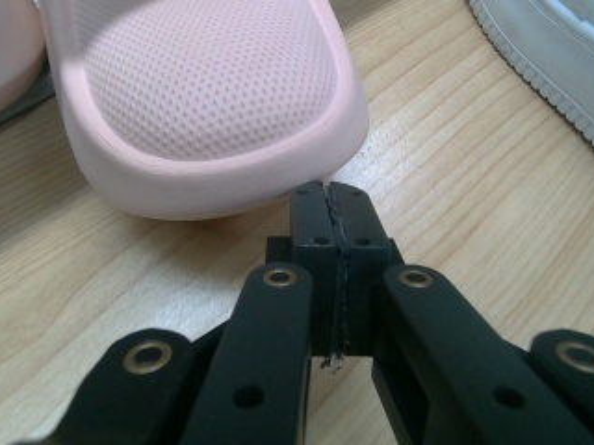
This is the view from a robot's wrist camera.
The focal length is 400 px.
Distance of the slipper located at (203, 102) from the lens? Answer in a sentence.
It's roughly 99 mm from the lens.
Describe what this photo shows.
A robot gripper with its jaws closed reaches in from the bottom of the view, over a surface with a light wood grain. Its tip is by the end of a pale pink shoe or slipper with a dimpled insole. Part of another pink item is at the left edge, and part of a white shoe is in the top right corner.
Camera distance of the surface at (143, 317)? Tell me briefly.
About 121 mm from the camera.
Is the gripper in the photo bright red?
No, it's black.
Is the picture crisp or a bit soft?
The picture is a bit soft and grainy, though the main shapes are easy to make out.
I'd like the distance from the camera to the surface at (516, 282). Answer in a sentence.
Its depth is about 137 mm.
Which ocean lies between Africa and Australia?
The Indian Ocean lies between Africa and Australia.
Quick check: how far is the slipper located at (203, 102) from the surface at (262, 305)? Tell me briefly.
Looks like 57 mm.
